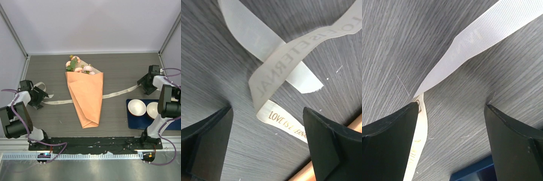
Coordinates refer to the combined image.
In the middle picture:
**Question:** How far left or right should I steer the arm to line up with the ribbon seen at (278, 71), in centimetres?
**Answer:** right 0.9 cm

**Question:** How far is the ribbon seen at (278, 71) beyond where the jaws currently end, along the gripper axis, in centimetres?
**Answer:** 0.6 cm

